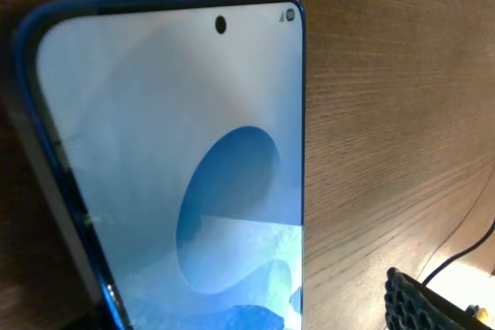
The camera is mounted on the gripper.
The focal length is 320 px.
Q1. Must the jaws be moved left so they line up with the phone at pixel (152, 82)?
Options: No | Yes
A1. Yes

